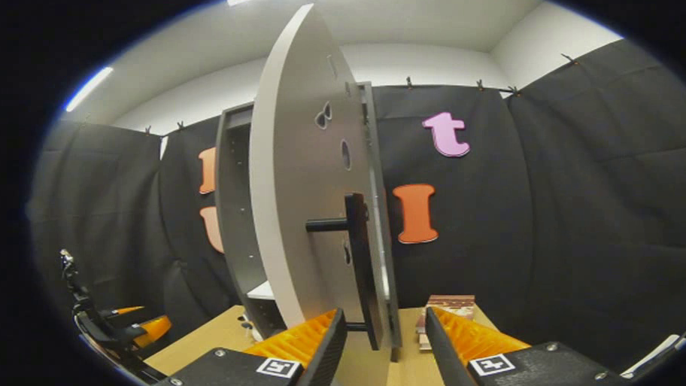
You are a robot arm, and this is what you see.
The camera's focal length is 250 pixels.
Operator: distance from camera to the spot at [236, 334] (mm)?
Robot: 809 mm
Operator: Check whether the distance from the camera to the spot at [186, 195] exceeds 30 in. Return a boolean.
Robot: true
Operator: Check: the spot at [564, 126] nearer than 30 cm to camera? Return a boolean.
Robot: false
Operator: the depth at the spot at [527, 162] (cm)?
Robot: 95.9 cm
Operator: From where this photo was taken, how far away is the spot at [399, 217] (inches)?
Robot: 41.1 in
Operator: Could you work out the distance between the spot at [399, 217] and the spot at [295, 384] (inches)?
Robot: 40.3 in
